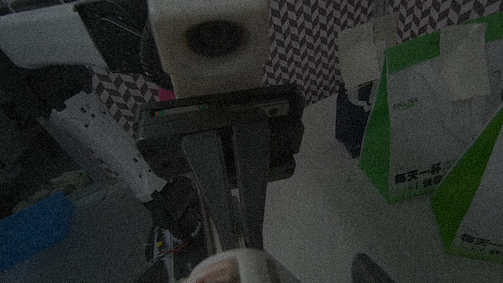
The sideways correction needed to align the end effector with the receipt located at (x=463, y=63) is 32cm right.
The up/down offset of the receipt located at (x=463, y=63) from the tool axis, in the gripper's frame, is 4cm up.
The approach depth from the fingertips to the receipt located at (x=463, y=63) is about 28cm.
